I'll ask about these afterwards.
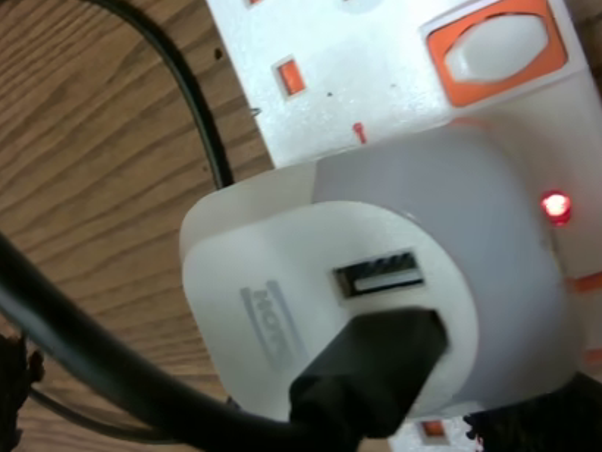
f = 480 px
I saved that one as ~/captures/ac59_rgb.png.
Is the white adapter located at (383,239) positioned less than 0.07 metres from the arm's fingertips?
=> yes
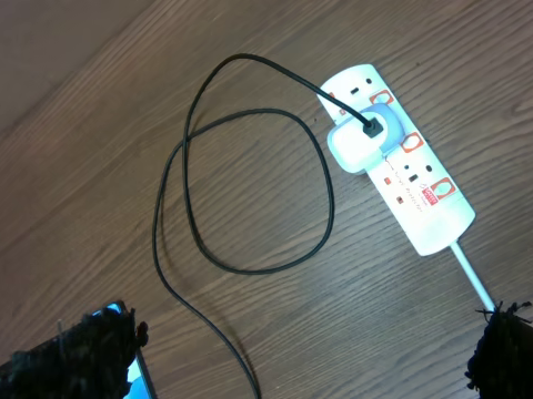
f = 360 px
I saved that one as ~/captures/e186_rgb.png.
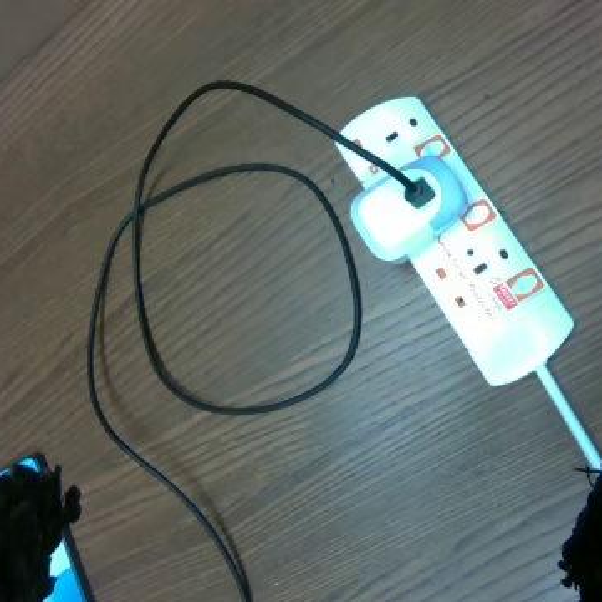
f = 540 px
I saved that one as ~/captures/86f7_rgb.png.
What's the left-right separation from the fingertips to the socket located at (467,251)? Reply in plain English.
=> It's 0.090 metres to the right.
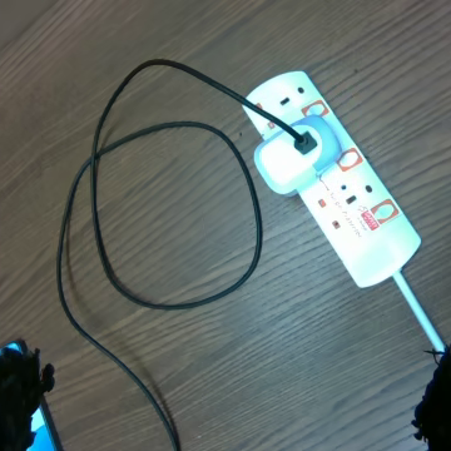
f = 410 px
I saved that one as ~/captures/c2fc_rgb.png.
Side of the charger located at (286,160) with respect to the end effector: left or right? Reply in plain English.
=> Pretty sure it's right.
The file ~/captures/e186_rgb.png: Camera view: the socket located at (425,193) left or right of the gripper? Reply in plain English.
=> That's right.
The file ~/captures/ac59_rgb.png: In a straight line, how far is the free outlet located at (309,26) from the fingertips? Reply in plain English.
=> 0.070 metres in a straight line.
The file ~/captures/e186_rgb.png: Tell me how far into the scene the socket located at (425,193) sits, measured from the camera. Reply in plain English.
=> Looks like 0.344 metres.
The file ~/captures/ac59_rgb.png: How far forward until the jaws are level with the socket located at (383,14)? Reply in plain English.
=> The socket located at (383,14): 0.027 metres.
